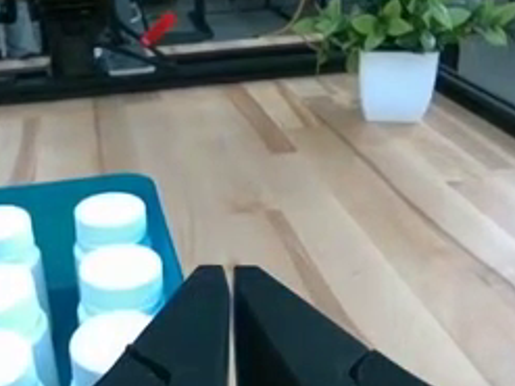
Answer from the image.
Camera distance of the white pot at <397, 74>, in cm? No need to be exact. About 58 cm.
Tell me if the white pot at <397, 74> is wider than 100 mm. no
